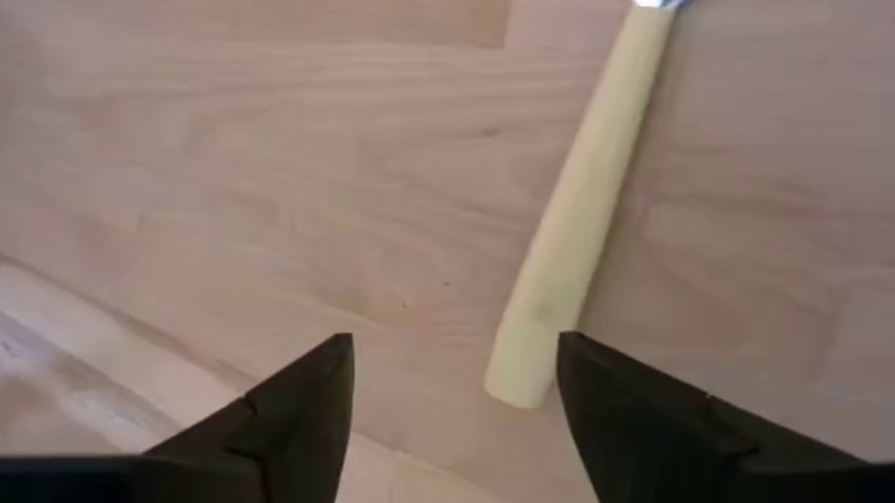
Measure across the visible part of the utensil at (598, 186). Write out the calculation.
True size ≈ 1.7 cm
Opposite edges: (561, 172), (619, 195)
Size in the image = √((619 − 561)² + (195 − 172)²) = 62 px
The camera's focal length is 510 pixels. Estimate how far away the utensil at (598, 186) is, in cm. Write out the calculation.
Distance = focal length × true size ÷ size in the image = 510 × 1.7 ÷ 62 = 14.0 cm
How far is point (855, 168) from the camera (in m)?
0.109
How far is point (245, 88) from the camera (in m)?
0.210
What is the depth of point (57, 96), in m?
0.300
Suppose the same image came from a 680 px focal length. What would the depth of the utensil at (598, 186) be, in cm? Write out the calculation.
Distance = focal length × true size ÷ size in the image = 680 × 1.7 ÷ 62 = 18.6 cm
